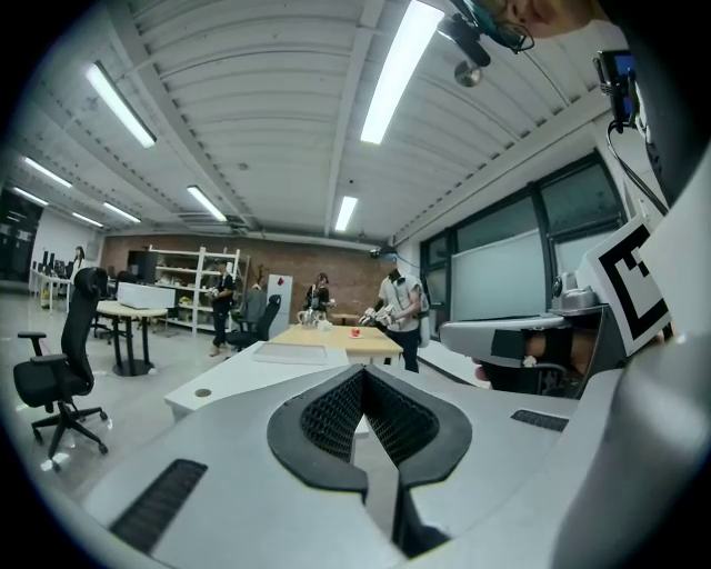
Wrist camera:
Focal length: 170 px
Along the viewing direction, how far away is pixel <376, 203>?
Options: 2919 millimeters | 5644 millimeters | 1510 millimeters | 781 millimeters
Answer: 2919 millimeters
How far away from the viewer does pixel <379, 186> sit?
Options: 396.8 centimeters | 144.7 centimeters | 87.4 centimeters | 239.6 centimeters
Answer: 239.6 centimeters
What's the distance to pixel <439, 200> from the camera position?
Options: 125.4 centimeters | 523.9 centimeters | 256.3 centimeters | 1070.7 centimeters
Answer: 256.3 centimeters
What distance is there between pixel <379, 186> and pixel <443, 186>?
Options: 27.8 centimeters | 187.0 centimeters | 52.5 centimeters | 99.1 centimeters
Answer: 99.1 centimeters
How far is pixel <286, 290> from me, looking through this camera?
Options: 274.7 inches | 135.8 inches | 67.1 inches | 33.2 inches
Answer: 135.8 inches
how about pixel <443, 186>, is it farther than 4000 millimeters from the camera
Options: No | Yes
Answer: No
